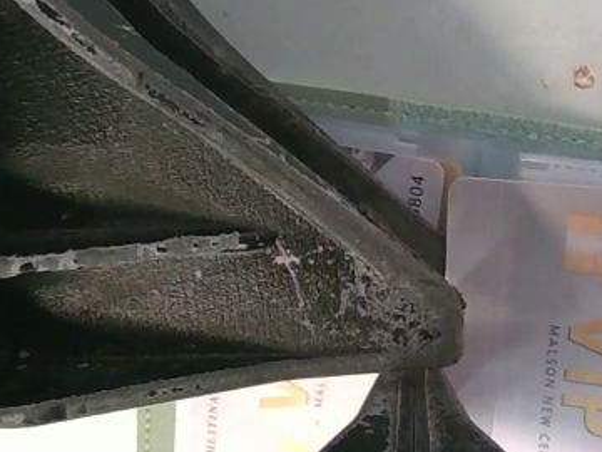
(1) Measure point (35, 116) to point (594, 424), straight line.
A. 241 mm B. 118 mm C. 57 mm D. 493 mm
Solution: B
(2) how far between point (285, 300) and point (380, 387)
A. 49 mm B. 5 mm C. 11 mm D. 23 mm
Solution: D
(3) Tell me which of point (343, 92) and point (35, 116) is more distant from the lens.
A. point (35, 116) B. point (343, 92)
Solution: B
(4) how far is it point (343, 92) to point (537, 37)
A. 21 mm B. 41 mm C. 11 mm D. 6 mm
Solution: B
